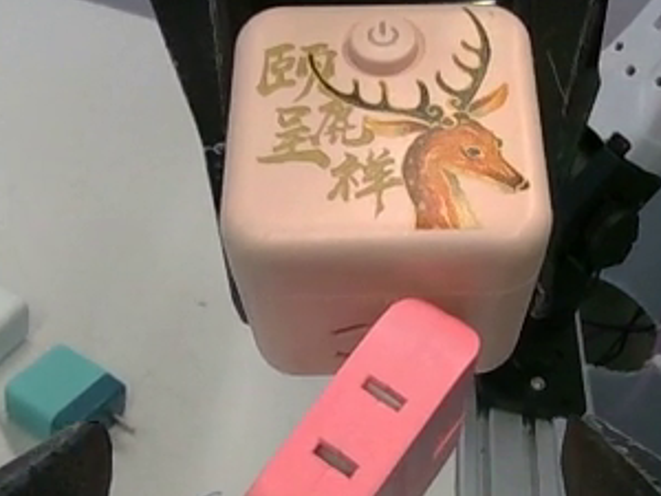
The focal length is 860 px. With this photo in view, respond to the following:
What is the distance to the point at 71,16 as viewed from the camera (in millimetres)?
728

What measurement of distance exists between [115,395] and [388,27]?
12.64 inches

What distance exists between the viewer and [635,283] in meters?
0.638

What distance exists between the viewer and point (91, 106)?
0.644 metres

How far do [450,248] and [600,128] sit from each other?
0.365 metres

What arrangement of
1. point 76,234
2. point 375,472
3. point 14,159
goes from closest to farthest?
point 375,472 < point 76,234 < point 14,159

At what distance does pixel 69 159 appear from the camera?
0.596 m

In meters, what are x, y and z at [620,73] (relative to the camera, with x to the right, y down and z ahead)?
(0.162, -0.097, 0.474)

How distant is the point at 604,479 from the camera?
0.118 metres

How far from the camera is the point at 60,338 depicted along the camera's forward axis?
48.4cm

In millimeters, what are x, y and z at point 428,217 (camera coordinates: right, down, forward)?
(16, -5, 144)

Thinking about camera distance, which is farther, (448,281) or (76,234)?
(76,234)

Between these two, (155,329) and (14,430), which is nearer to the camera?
(14,430)

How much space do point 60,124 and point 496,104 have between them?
0.518 m

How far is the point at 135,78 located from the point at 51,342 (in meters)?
0.270

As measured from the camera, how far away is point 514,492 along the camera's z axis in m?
0.473

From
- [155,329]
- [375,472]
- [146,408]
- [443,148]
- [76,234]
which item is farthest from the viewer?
[76,234]

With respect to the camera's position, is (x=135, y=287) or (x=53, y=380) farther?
(x=135, y=287)

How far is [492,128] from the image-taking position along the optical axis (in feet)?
0.497

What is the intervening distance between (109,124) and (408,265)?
1.727ft

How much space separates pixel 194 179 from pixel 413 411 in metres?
0.497

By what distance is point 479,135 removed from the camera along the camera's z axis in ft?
0.496

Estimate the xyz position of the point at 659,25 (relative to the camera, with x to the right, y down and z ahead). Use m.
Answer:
(0.181, -0.122, 0.465)
